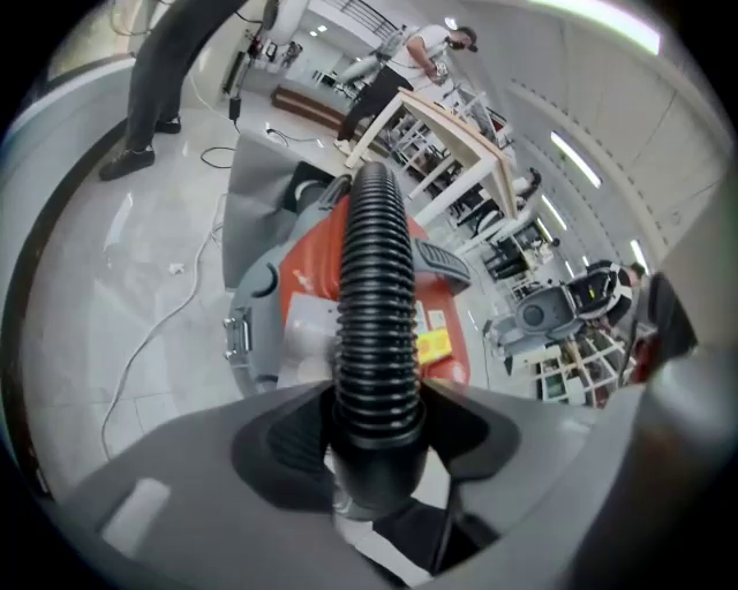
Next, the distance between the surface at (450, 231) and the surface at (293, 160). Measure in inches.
about 105.1 inches
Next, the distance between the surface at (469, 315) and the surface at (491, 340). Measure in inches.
about 14.4 inches
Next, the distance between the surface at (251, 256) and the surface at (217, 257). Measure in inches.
about 11.4 inches
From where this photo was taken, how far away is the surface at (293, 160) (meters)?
about 0.181 meters
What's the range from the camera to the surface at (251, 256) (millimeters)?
about 279 millimeters
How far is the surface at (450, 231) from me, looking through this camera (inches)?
about 94.5 inches
